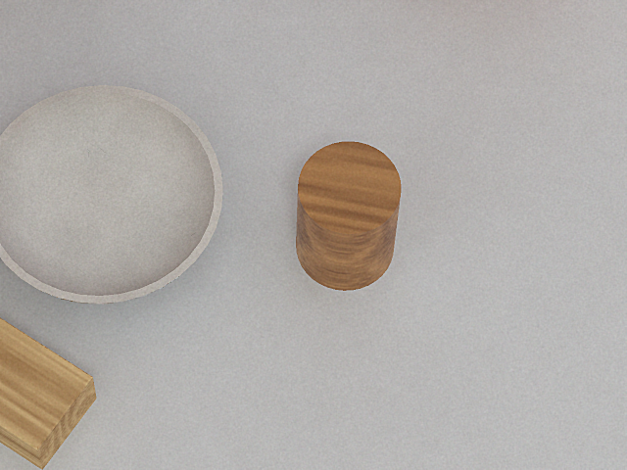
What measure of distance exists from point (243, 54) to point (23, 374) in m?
0.162

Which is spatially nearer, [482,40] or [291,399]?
[291,399]

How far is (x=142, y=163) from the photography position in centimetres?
87.4

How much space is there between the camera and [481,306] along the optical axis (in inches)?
33.75

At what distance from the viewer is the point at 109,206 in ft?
2.845

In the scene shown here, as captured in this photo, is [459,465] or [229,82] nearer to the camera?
[459,465]

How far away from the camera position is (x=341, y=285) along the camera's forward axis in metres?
0.855

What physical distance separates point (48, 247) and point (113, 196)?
0.103 feet

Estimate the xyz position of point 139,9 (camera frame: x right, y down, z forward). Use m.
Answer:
(-0.068, -0.088, 0.908)

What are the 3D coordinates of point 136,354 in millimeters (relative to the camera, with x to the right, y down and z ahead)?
(-64, 43, 846)

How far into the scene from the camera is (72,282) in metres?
0.849

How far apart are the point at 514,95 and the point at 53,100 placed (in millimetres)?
176

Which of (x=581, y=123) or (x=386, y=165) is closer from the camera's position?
(x=386, y=165)

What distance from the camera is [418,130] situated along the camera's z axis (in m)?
0.888

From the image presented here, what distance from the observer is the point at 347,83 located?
2.939 feet

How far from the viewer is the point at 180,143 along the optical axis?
34.17 inches

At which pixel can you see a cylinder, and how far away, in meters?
[347, 214], 0.818 meters

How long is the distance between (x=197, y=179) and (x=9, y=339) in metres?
0.095
